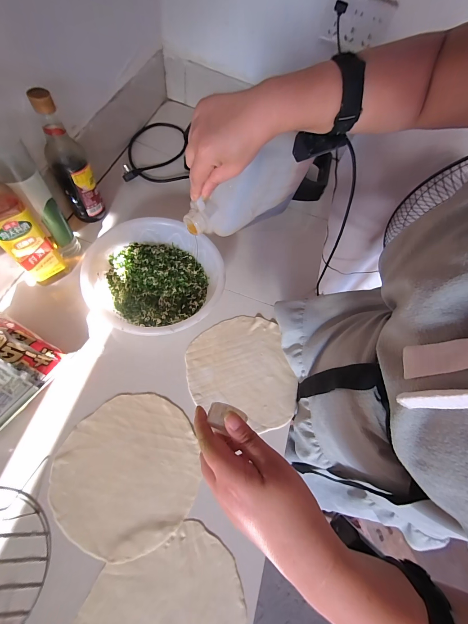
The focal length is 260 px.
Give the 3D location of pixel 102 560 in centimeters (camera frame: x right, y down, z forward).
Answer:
(-18.0, 34.2, 35.7)

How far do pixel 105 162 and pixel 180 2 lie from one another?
0.410 m

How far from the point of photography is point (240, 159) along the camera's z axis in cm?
30.0

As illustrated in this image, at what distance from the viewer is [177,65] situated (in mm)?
719

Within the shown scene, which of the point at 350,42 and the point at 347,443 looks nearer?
the point at 347,443

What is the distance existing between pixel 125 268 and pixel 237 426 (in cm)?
38.8

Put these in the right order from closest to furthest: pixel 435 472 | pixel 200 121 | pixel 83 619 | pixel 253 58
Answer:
pixel 435 472, pixel 200 121, pixel 83 619, pixel 253 58

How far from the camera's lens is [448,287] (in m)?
0.177

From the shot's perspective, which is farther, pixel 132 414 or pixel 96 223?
pixel 96 223

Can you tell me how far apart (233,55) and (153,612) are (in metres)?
1.171

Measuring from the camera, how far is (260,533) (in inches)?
7.63

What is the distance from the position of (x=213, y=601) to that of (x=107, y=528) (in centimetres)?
18.0

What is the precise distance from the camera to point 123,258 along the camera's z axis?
19.94 inches

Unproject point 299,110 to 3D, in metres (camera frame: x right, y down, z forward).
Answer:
(0.070, -0.215, 0.277)

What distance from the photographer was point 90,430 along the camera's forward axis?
1.369ft

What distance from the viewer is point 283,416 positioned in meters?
0.482

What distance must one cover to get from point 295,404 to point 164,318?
0.299 m

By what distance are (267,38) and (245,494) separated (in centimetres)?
99.2

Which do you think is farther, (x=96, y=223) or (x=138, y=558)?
(x=96, y=223)

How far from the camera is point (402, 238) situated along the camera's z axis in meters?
0.272

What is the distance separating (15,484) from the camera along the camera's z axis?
377 millimetres

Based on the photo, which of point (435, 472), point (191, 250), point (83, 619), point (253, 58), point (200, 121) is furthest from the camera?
point (253, 58)

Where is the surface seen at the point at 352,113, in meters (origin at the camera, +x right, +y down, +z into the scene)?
(0.130, -0.219, 0.286)
